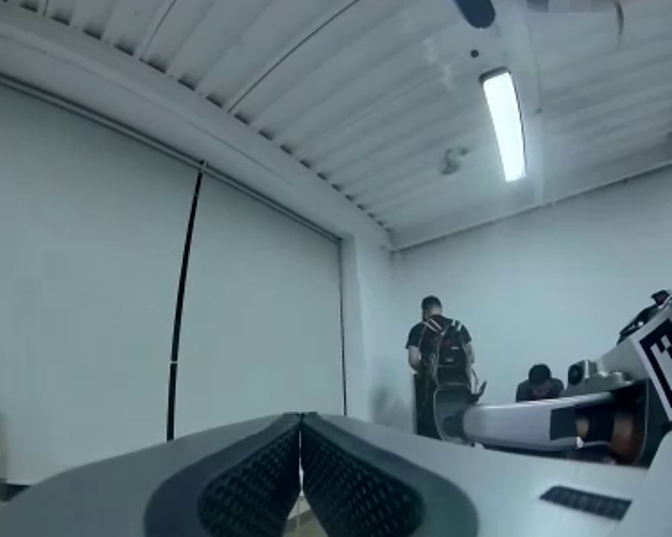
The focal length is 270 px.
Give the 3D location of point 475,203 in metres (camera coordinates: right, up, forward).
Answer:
(1.706, 0.795, 3.166)

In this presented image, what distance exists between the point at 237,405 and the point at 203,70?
88.71 inches

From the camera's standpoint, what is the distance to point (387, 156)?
2.425 metres

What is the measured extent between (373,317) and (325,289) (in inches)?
25.06

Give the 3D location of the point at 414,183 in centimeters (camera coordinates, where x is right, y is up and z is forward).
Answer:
(83.5, 89.0, 279.5)

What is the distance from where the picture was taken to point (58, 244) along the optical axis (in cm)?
95.0

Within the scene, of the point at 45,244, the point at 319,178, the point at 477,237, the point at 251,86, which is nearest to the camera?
the point at 45,244

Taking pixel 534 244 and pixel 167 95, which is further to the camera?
pixel 534 244

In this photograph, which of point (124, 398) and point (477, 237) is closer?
point (124, 398)

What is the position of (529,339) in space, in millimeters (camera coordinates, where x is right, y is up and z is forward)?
(2058, -717, 2574)

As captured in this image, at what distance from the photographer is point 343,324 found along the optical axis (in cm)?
279.9

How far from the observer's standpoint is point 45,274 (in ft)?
2.865

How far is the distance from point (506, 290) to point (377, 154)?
2.028 m

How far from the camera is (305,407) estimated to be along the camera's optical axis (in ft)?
6.799

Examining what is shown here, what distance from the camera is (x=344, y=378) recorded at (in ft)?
8.554

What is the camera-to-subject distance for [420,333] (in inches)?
84.67

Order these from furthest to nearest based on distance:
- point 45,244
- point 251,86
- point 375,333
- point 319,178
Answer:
point 375,333 → point 319,178 → point 251,86 → point 45,244

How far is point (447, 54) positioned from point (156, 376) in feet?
8.751

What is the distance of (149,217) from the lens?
55.84 inches

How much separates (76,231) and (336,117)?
6.312ft

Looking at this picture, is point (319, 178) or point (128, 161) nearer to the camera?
point (128, 161)

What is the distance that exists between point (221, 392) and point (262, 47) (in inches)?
86.55

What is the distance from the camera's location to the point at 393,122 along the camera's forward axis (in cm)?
206.2
